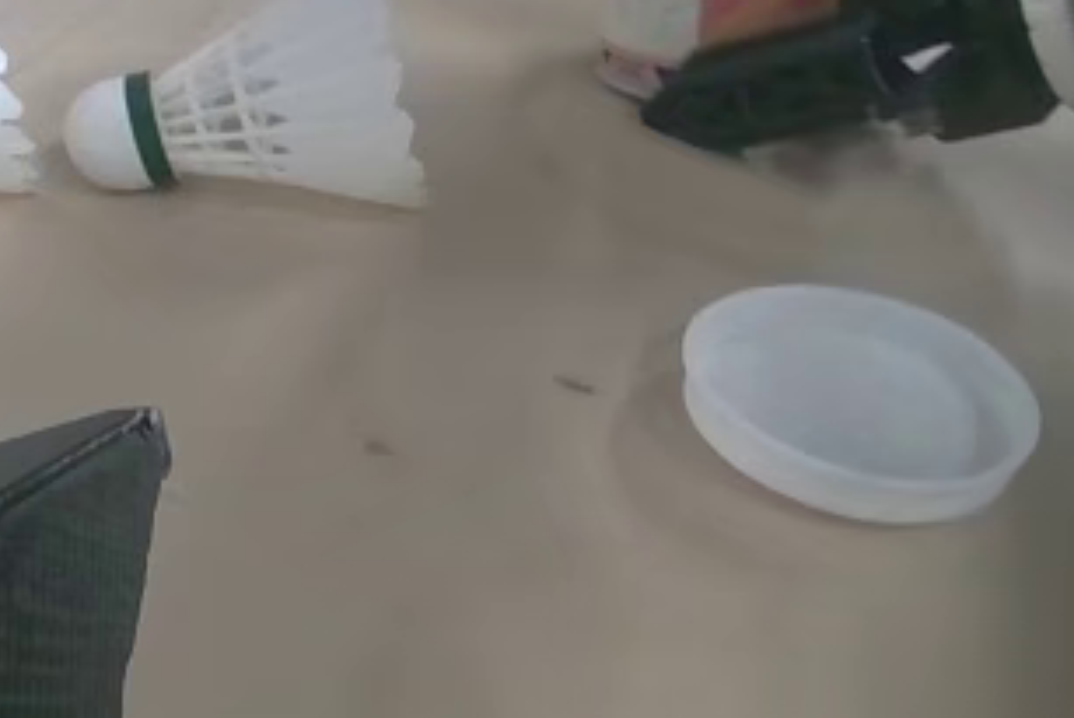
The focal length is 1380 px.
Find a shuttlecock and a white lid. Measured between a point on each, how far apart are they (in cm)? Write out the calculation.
Shuttlecock: pixel (288, 99), depth ≈ 30.6 cm
White lid: pixel (855, 401), depth ≈ 28.4 cm
Offset across the image ≈ 13.8 cm
Depth offset = 30.6 − 28.4 = 2.2 cm
Total distance = √(offset across the image² + depth offset²) = √(13.8² + 2.2²) = 14.0 cm
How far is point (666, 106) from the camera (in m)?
0.38
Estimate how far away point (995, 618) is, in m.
0.24
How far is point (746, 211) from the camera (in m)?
0.36
